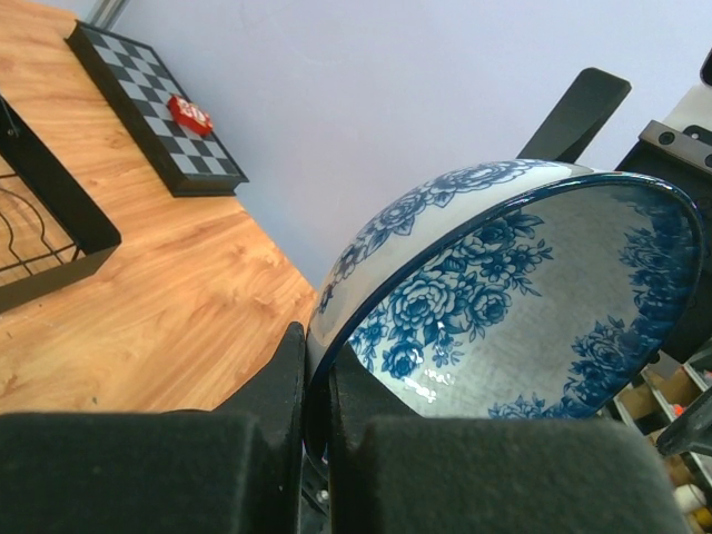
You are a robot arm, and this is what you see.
Check which of the spot at column 220, row 197 and the spot at column 40, row 346 is farther from the camera.
A: the spot at column 40, row 346
B: the spot at column 220, row 197

B

Report the depth value at the spot at column 229, row 154.
A: 1.424 meters
B: 2.395 meters
C: 0.846 meters

C

What's the distance from my viewpoint to the spot at column 88, row 207?
A: 0.204 meters
B: 0.440 meters
C: 0.947 meters
D: 0.095 meters

B

Depth of the spot at column 447, row 124 from the viewer?
A: 0.753 meters
B: 0.363 meters

A

I want to know how far the spot at column 154, row 37 is from the camera.
A: 0.824 meters
B: 0.440 meters

A

